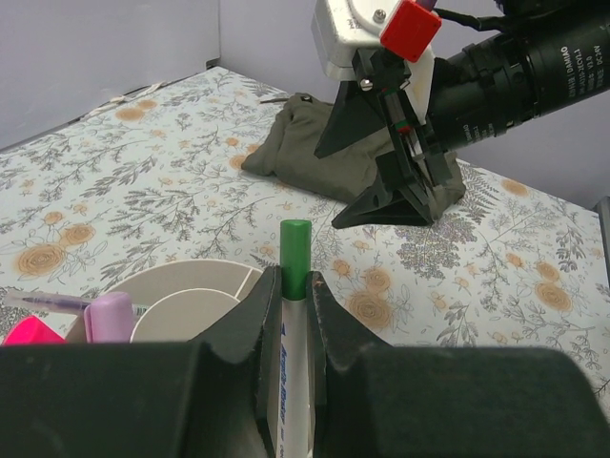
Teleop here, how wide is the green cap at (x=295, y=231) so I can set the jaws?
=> Best guess: 0.011 metres.
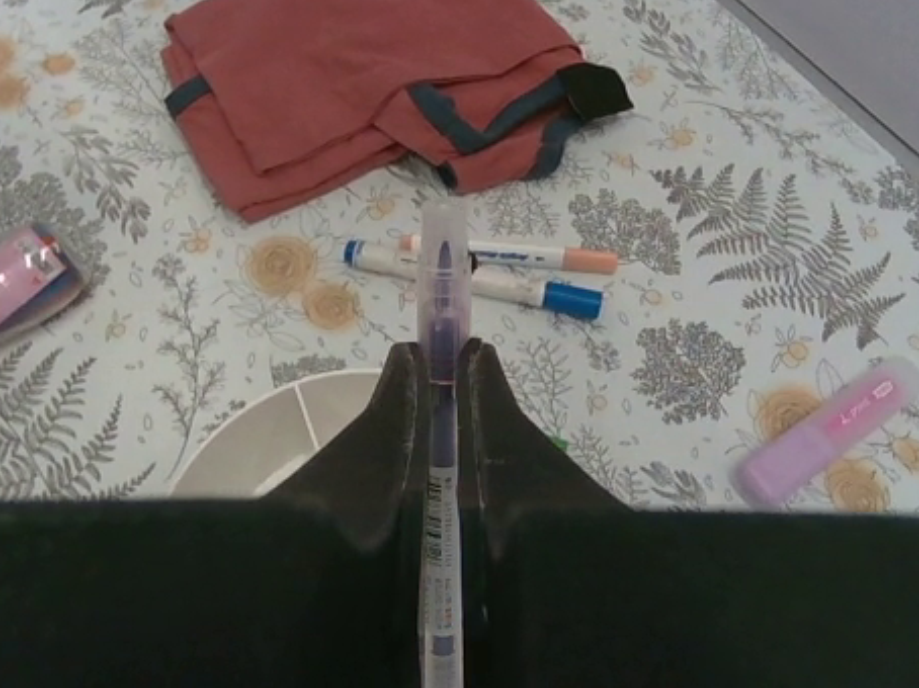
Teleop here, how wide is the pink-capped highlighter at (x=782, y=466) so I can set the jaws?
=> Best guess: 0.022 metres.
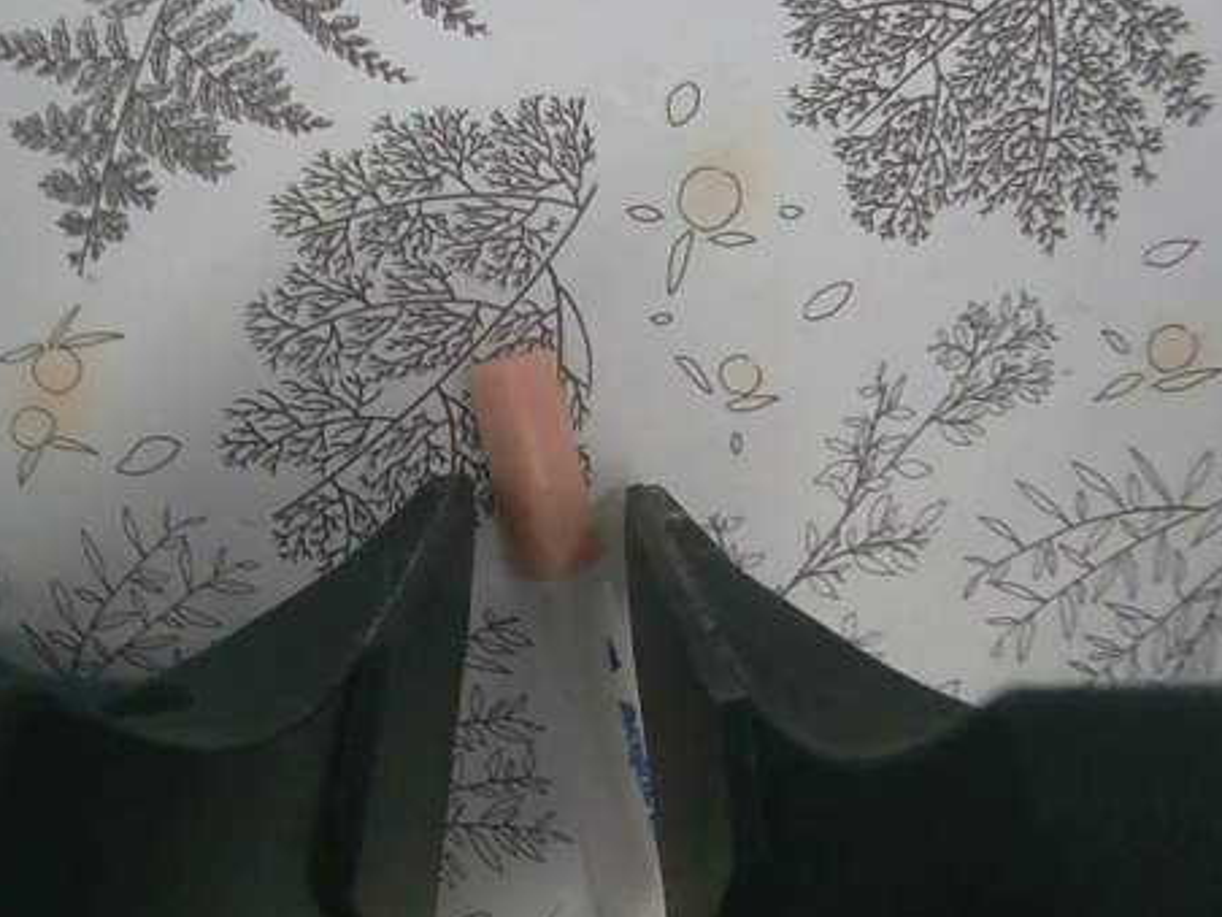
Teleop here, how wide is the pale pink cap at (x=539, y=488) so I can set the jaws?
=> Best guess: 0.012 metres.
